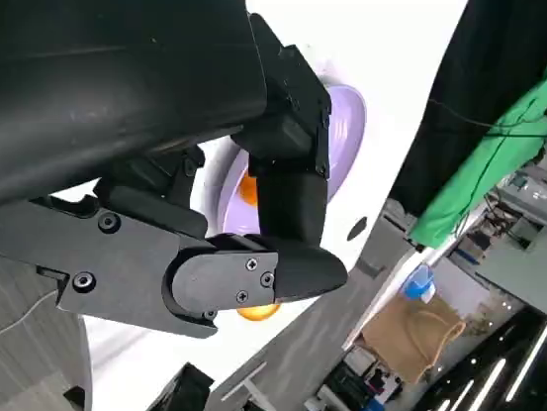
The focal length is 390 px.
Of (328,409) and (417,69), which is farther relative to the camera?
(328,409)

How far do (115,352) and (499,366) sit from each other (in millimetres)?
5290

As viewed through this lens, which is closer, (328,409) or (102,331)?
(102,331)

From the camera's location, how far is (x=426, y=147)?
0.820 metres

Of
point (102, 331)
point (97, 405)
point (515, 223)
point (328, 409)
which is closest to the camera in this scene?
point (102, 331)

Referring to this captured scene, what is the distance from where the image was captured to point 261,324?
649 mm

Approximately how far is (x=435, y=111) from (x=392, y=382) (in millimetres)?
5010

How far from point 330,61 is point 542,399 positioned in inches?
188.12

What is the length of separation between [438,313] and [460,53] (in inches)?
34.37

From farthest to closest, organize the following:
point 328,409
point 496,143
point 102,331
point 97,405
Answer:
point 328,409 → point 496,143 → point 97,405 → point 102,331

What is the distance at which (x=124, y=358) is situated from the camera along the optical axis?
0.372 metres

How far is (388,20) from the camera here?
0.370 m

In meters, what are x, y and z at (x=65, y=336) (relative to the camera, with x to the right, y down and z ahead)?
(-0.712, 0.449, 1.308)

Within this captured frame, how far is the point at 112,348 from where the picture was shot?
13.59 inches

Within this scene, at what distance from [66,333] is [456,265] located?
17.241ft

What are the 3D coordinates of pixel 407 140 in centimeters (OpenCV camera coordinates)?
(21.3, -10.4, 62.6)

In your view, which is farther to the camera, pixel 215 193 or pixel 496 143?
pixel 496 143

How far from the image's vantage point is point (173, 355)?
0.458 metres

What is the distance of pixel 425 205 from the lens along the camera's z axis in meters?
0.884

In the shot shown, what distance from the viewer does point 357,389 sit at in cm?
495.6

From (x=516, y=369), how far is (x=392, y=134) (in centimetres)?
496.4

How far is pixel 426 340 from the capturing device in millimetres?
1219

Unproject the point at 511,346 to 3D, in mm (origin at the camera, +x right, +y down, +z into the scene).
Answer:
(2943, 1743, 4707)
